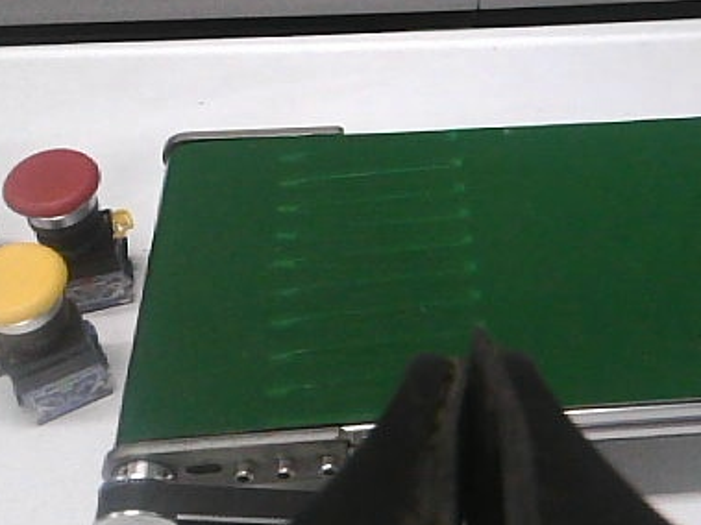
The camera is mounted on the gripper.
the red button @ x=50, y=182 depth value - 38.0 centimeters
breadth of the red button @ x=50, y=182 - 3.7 centimeters
